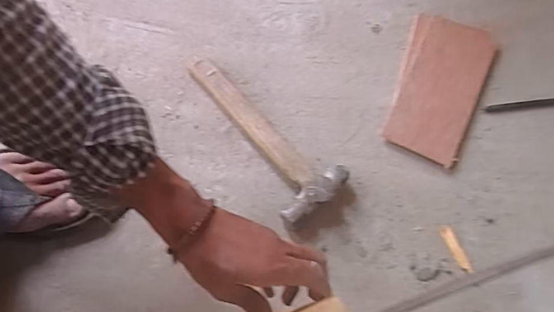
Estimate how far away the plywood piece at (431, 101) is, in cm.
57.6
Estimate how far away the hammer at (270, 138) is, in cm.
54.1
